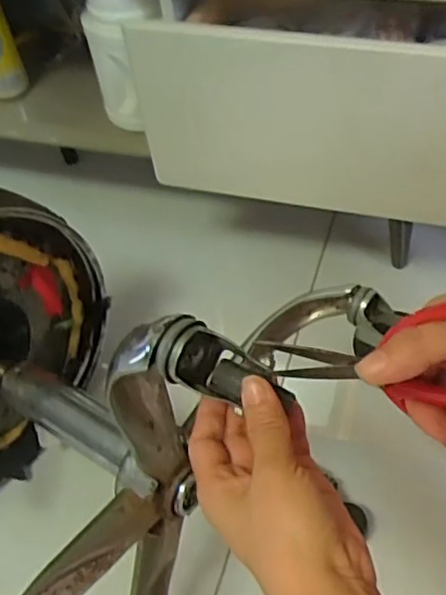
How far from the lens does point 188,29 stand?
628 millimetres

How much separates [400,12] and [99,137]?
1.414 ft

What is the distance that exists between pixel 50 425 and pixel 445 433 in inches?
16.09

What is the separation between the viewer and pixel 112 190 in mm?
1050

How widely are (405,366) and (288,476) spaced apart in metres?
0.074

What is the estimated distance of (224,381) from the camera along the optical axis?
32.7cm

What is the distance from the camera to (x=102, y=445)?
55.5 cm

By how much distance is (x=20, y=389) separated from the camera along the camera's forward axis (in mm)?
606

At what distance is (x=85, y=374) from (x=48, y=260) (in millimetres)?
168

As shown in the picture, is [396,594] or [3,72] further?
[3,72]

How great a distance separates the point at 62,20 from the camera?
3.371 feet

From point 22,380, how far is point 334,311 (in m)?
0.309

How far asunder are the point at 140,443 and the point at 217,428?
0.119 metres

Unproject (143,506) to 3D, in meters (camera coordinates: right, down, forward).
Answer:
(-0.063, 0.166, 0.486)

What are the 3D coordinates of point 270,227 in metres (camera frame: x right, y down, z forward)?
(0.077, -0.111, 0.982)

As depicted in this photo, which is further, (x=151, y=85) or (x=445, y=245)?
(x=445, y=245)

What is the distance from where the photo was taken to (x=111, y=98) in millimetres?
836

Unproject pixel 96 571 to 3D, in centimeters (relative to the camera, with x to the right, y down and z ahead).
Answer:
(-9.5, 20.7, 46.3)

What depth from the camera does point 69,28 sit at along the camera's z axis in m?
1.037

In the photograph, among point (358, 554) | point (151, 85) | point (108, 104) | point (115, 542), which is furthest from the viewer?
point (108, 104)

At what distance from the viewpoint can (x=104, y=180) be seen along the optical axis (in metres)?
1.127

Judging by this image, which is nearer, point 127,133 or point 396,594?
point 396,594

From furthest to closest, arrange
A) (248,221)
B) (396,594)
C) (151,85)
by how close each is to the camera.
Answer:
(248,221)
(151,85)
(396,594)
